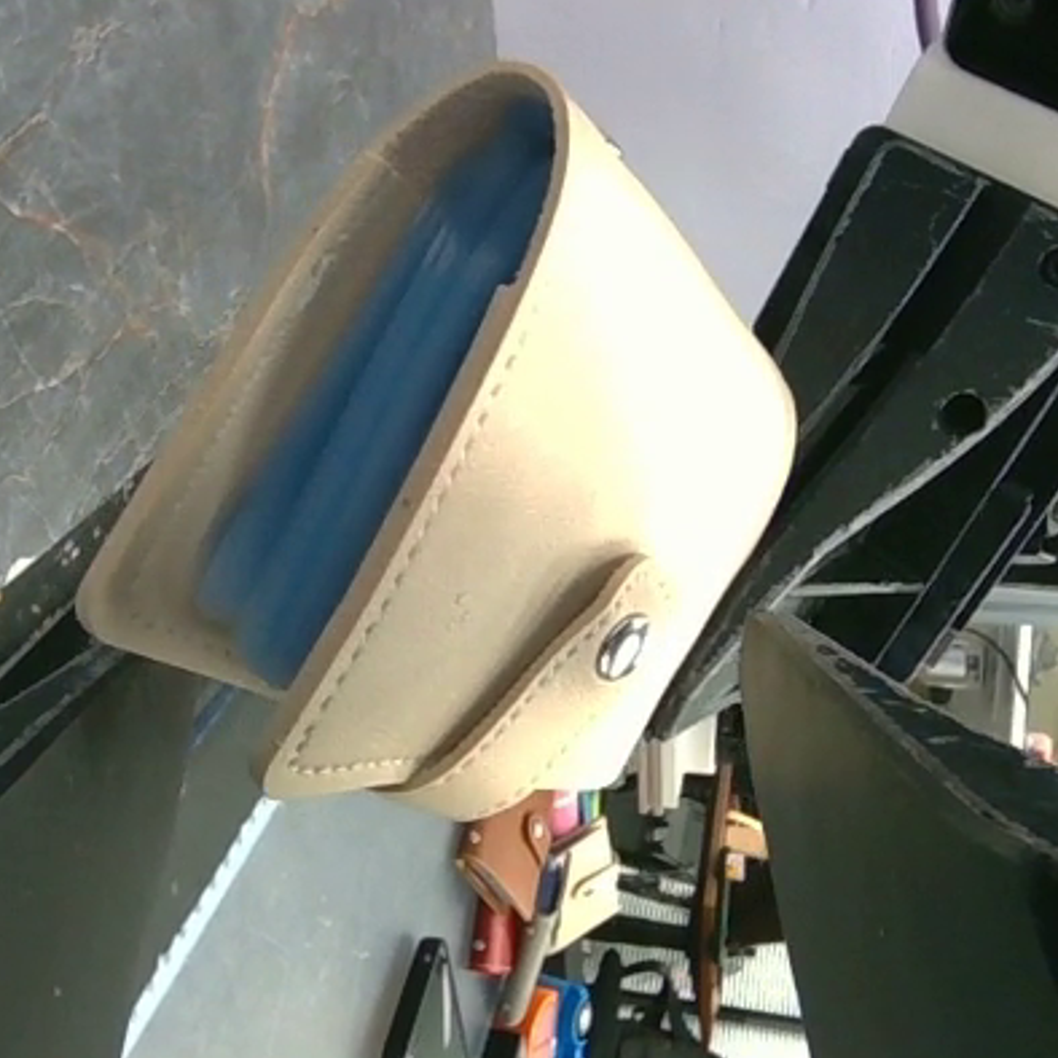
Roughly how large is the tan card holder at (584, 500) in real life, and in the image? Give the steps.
Physical size ≈ 7.5 cm
Edge pixels: (279, 795), (642, 189)
Apparent size = √((642 - 279)² + (795 - 189)²) = 706 px
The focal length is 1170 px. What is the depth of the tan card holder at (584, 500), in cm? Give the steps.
Distance = focal length × physical size / apparent size = 1170 × 7.5 / 706 = 12.4 cm
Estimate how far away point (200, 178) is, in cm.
37.9
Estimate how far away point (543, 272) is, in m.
0.11
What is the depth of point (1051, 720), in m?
1.06
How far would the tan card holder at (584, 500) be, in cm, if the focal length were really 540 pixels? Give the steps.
Distance = focal length × physical size / apparent size = 540 × 7.5 / 706 = 5.7 cm
